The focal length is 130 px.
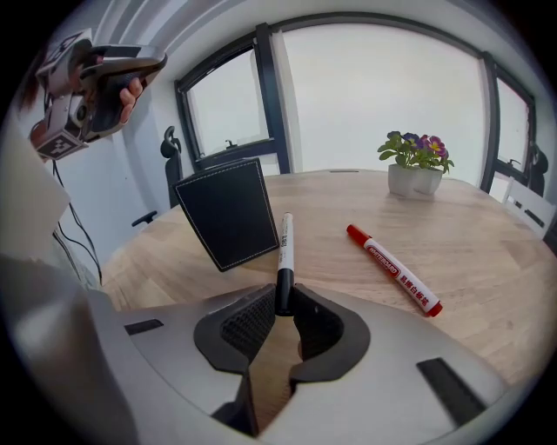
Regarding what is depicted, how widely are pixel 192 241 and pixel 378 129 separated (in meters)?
1.039

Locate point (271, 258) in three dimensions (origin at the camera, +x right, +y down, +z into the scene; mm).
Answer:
(-18, 48, 166)

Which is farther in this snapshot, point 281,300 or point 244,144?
point 244,144

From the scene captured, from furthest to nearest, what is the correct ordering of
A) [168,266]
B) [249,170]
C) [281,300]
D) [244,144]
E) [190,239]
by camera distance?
[244,144], [190,239], [168,266], [249,170], [281,300]

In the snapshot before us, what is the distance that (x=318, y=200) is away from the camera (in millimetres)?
292

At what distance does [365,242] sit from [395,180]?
22.7 centimetres

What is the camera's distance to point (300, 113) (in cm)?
70.4

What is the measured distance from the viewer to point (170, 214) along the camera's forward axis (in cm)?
41.8

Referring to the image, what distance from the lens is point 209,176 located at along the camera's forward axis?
10.5 centimetres

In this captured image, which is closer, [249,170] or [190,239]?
[249,170]

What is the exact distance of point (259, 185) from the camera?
130 millimetres

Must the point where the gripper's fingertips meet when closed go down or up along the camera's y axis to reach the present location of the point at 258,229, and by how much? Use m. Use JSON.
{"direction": "up", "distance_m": 0.043}

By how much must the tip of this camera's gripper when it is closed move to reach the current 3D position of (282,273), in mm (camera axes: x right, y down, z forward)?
(5, -6, 7)

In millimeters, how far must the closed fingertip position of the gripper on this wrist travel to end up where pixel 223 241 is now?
75

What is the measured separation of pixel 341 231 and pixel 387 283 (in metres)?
0.097

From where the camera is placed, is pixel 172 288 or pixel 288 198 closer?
pixel 172 288

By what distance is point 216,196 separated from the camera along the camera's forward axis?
11.5 cm

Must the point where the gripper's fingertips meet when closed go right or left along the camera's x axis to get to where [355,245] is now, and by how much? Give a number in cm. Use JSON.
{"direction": "right", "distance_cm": 9.9}

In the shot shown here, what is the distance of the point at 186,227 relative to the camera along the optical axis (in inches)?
11.30

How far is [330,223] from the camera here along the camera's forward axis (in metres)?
0.209

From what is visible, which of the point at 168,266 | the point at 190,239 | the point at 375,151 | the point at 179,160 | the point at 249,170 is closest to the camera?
the point at 249,170

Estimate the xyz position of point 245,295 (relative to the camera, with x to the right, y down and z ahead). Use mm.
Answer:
(-26, 49, 78)

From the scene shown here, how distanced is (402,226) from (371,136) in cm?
79.9

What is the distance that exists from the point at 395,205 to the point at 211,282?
34.7 centimetres

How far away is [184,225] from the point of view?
29.8 centimetres

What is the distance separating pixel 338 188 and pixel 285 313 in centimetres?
33.3

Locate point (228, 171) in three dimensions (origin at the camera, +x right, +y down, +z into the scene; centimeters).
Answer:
(-5.2, -4.6, 11.1)
